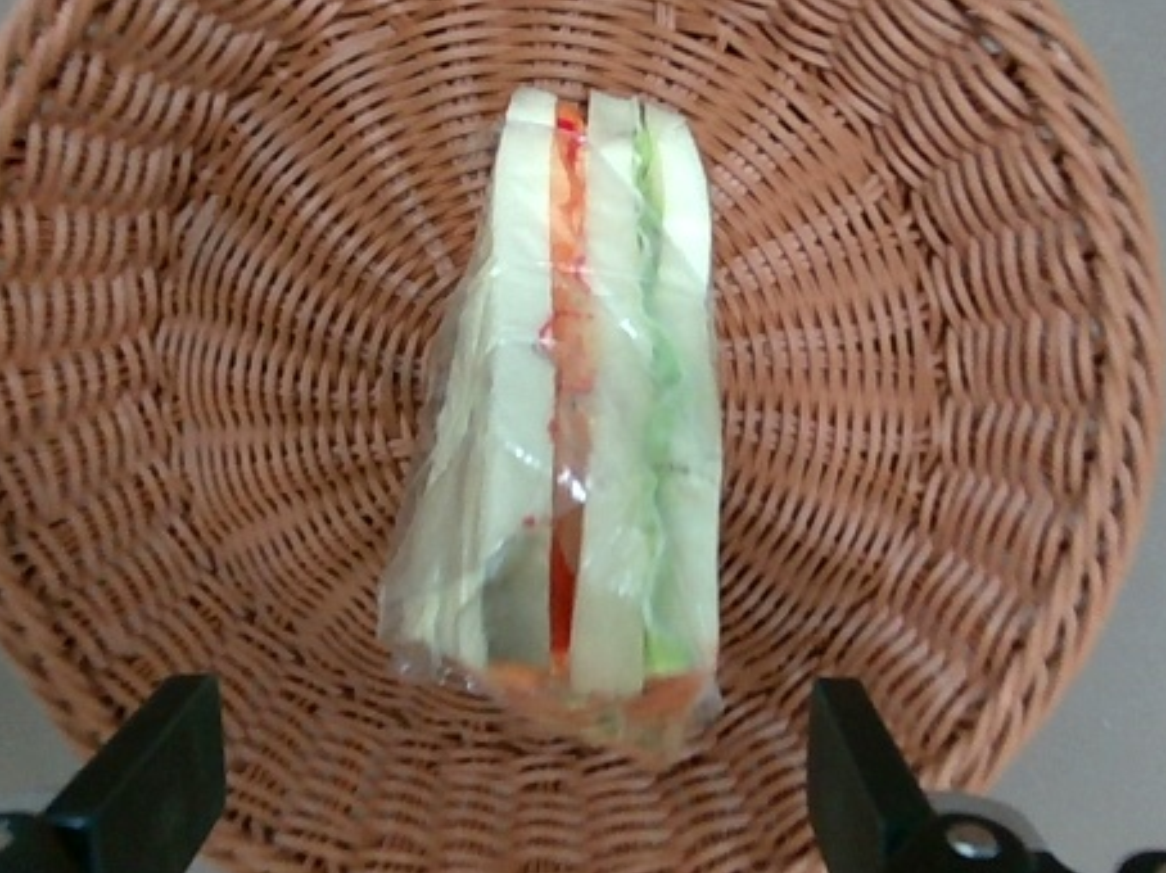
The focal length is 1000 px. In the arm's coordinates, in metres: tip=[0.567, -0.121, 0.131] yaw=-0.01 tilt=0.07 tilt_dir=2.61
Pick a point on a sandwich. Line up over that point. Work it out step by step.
Sandwich: at (576, 437)
Spot straight below the gripper: (537, 644)
Offset right in the picture ≈ 0.008 m
Offset up in the picture ≈ 0.037 m
Picture right, in the arm's axes = (cos(yaw), sin(yaw)) = (cos(-0.01), sin(-0.01)) = (1.000, -0.010)
Picture up, in the arm's axes = (-sin(yaw), cos(yaw)) = (0.010, 1.000)
Move = offset right × picture right + offset up × picture up = 0.008 × (1.000, -0.010) + 0.037 × (0.010, 1.000) = (0.008, 0.037) m
New position = tip + move = (0.567, -0.121) + (0.008, 0.037) = (0.575, -0.084) m
Distance to move = √(0.008² + 0.037²) = 0.038 m
Lined up already (within 0.02 m)? 0.038 ≥ 0.02, so no
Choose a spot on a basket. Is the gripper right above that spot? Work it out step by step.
Basket: at (104, 255)
Spot straight below the gripper: (537, 644)
Offset right in the picture ≈ -0.123 m
Offset up in the picture ≈ 0.071 m
Picture right, in the arm's axes = (cos(yaw), sin(yaw)) = (cos(-0.01), sin(-0.01)) = (1.000, -0.010)
Picture up, in the arm's axes = (-sin(yaw), cos(yaw)) = (0.010, 1.000)
Move = offset right × picture right + offset up × picture up = -0.123 × (1.000, -0.010) + 0.071 × (0.010, 1.000) = (-0.122, 0.072) m
New position = tip + move = (0.567, -0.121) + (-0.122, 0.072) = (0.445, -0.049) m
Distance to move = √((-0.122)² + 0.072²) = 0.142 m
Lined up (within 0.02 m)? 0.142 ≥ 0.02, so no
